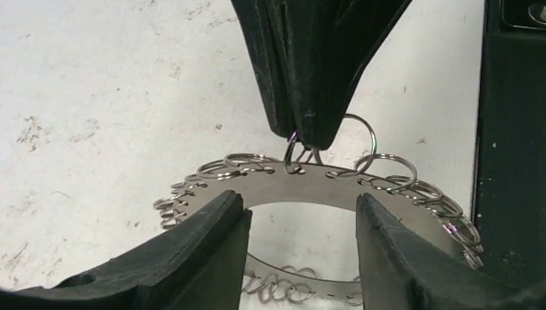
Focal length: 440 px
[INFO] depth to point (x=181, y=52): 0.399m
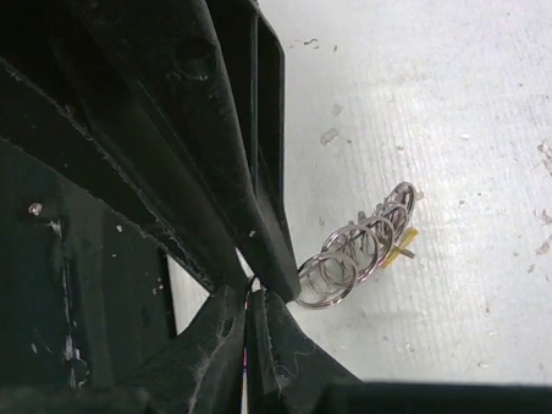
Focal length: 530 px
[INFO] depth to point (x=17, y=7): 0.095m
